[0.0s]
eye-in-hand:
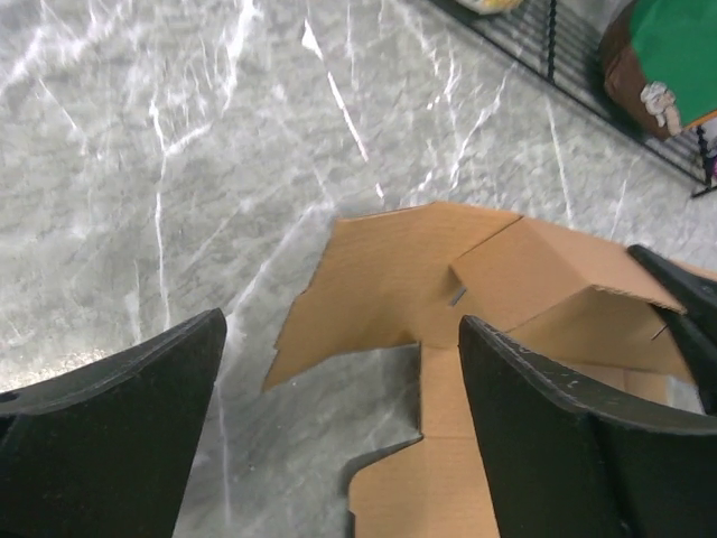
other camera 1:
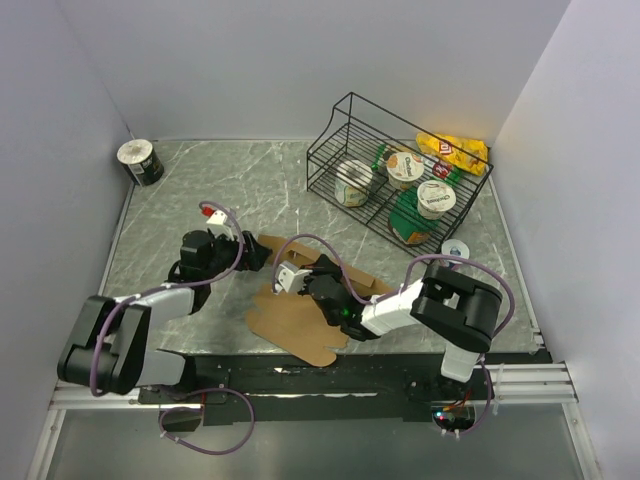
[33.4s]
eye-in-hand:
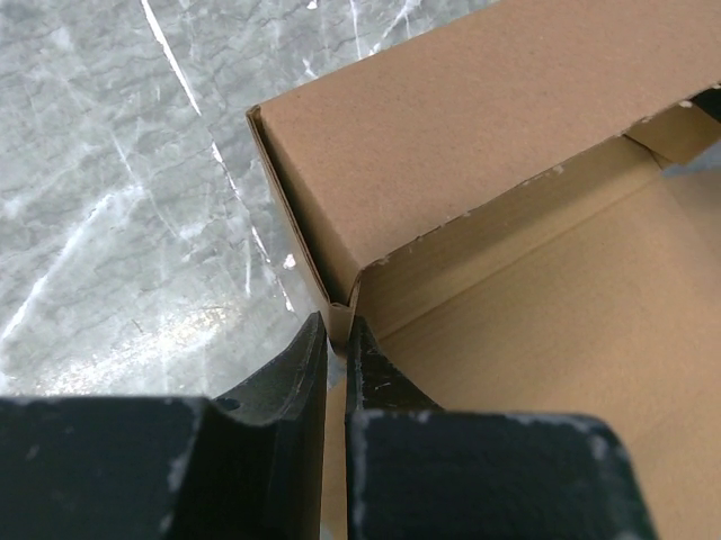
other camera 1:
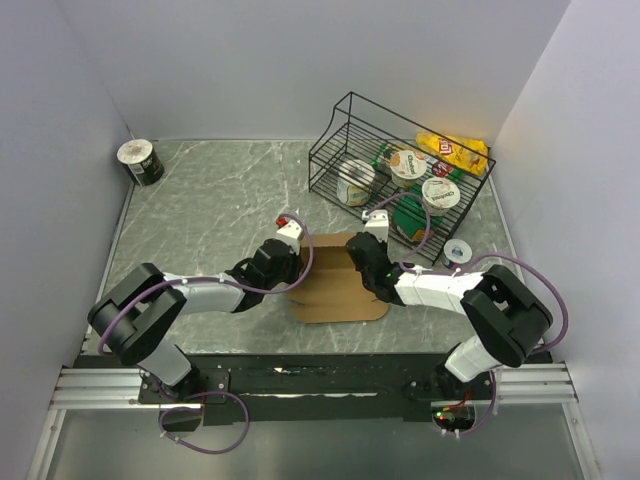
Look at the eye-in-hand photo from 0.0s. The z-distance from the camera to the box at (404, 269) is 197 millimetres.
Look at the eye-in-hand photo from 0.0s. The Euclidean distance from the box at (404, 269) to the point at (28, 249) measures 158 millimetres.
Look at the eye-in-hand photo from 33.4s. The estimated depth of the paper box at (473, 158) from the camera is 125 millimetres.
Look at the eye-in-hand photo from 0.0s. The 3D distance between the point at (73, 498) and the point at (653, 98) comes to 454 millimetres.
